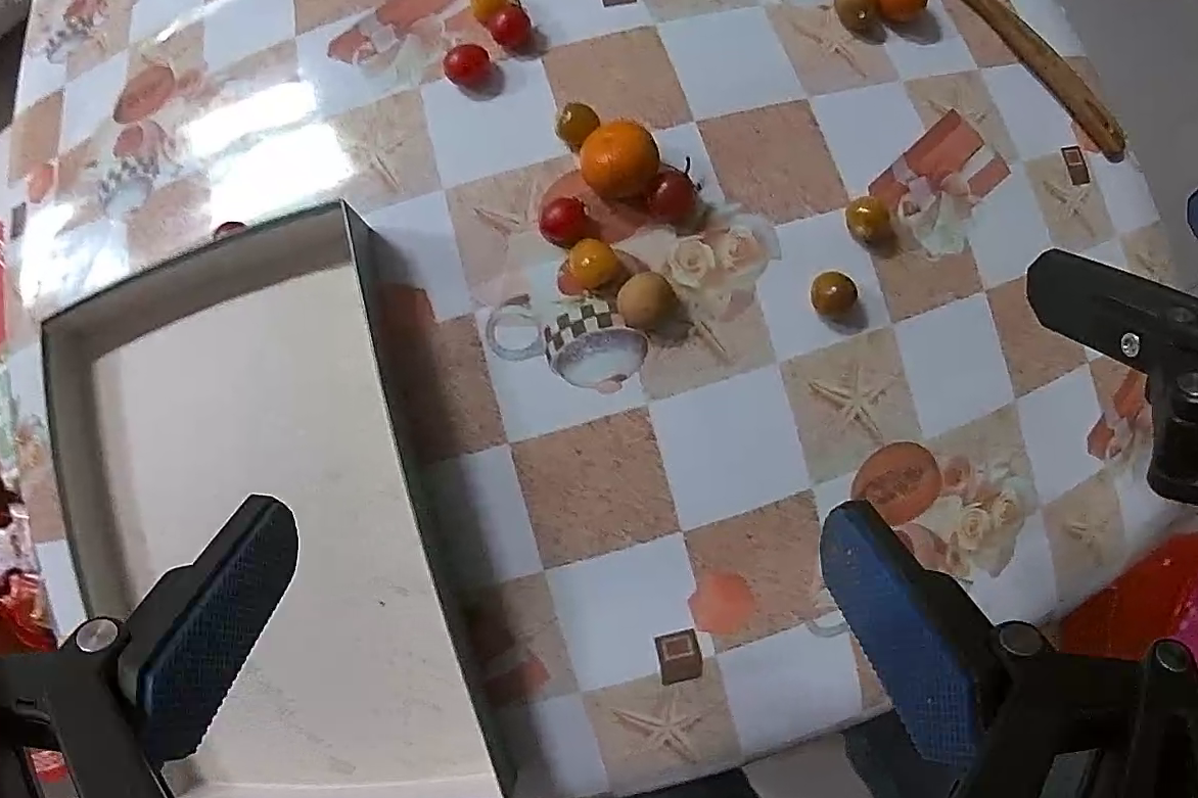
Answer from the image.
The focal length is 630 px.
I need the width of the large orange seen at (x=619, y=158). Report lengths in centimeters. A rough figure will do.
To grasp the large orange seen at (x=619, y=158), the gripper must open about 4 centimetres.
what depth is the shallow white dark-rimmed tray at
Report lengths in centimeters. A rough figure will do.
The z-distance from the camera to the shallow white dark-rimmed tray is 29 centimetres.
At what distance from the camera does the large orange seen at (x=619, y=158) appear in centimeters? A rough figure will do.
The large orange seen at (x=619, y=158) is at a depth of 27 centimetres.
